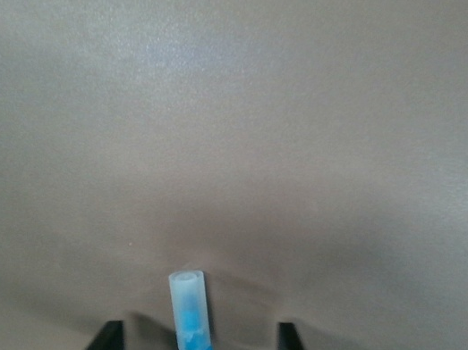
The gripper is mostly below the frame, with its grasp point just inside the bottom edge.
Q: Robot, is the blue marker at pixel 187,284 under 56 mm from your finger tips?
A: Yes
